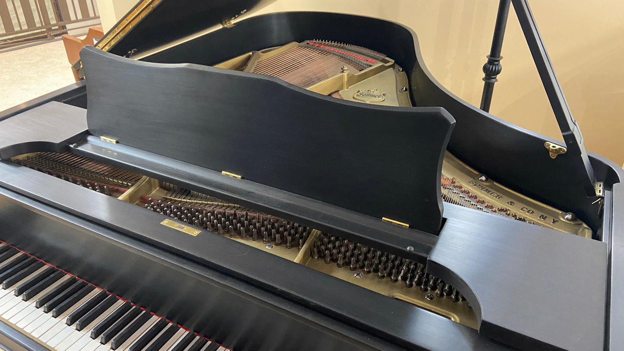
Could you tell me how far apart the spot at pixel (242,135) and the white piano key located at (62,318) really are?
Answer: ~39 centimetres
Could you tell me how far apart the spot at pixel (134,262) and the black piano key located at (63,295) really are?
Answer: ~16 centimetres
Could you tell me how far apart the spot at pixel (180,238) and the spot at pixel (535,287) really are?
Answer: ~45 centimetres
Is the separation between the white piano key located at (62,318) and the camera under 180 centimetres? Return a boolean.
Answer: true
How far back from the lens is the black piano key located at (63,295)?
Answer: 84 centimetres or so.
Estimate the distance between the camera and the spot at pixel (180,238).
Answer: Somewhere near 75 centimetres.
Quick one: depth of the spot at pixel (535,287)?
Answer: It's about 63 centimetres away.
